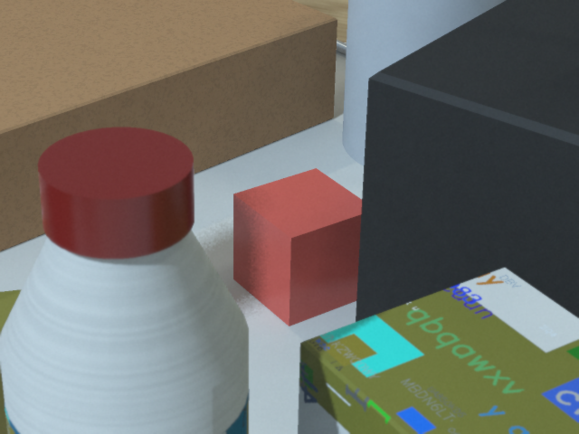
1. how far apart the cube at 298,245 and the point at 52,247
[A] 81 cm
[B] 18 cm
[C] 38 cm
[B]
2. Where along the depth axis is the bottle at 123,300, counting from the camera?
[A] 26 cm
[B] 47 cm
[A]
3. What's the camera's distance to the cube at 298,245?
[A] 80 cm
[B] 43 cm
[B]
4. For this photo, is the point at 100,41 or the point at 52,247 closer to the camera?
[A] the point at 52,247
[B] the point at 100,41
[A]
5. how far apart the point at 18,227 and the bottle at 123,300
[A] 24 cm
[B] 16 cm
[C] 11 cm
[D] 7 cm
[A]
